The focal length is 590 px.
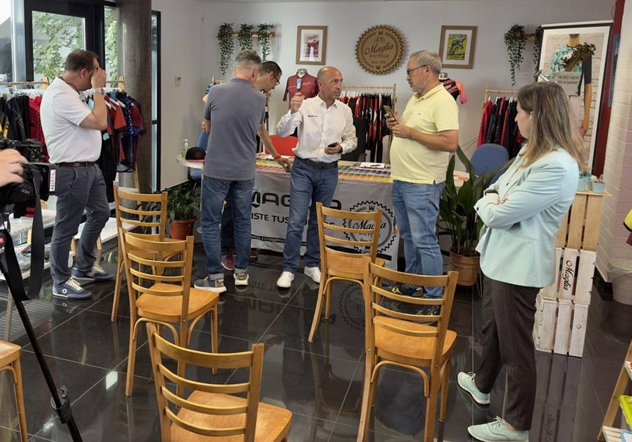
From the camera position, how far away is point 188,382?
1.68m

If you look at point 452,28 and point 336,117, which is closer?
point 336,117

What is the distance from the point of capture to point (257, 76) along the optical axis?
4.42 metres

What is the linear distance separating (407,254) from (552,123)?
6.26 ft

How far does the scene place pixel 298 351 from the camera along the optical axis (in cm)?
341

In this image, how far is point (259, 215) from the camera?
5.07 metres

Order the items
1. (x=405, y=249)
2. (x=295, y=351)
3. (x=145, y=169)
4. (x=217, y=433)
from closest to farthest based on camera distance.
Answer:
(x=217, y=433), (x=295, y=351), (x=405, y=249), (x=145, y=169)

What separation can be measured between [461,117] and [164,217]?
4829 millimetres

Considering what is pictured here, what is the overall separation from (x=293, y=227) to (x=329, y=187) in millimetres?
405

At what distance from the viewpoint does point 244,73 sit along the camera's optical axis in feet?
13.0

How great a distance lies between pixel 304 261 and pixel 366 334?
2.53 meters

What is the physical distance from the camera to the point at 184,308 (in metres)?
2.75

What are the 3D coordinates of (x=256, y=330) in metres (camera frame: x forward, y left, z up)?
(3.65, 0.37, -0.69)

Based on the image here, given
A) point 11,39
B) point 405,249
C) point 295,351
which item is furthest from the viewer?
point 11,39

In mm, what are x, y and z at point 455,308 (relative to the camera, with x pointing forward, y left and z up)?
(4191, -1001, -624)

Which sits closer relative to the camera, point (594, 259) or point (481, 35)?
point (594, 259)

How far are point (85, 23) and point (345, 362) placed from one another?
15.9 ft

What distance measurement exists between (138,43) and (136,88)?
0.45 meters

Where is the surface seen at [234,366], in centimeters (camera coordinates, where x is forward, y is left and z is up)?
(166, 23, -41)

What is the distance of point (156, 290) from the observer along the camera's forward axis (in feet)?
9.49

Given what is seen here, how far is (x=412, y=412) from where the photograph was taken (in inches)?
112

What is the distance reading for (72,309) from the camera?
385 cm

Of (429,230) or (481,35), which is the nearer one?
(429,230)
